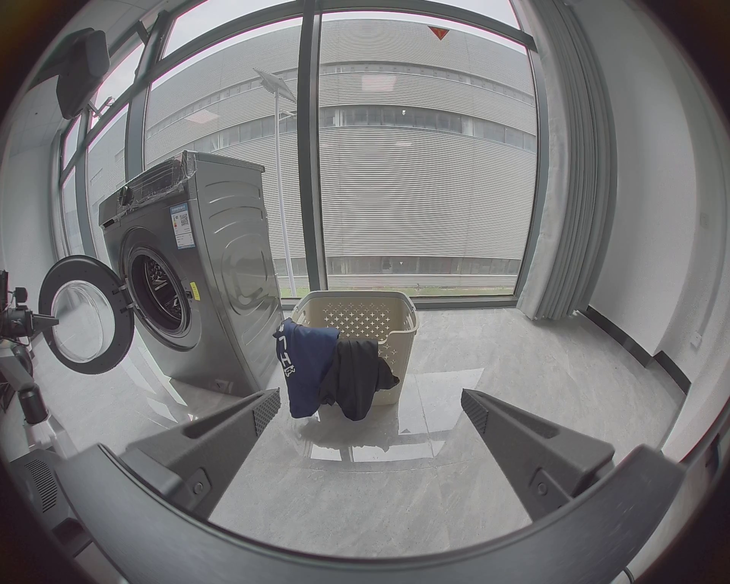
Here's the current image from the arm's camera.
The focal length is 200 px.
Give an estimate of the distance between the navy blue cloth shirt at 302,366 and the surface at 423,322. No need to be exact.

33 in.

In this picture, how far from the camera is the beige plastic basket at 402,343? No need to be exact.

21 in.

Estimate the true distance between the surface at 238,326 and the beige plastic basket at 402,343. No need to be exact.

20 in.

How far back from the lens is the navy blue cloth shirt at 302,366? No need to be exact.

20 in.

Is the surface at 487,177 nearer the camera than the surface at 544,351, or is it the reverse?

The surface at 544,351.

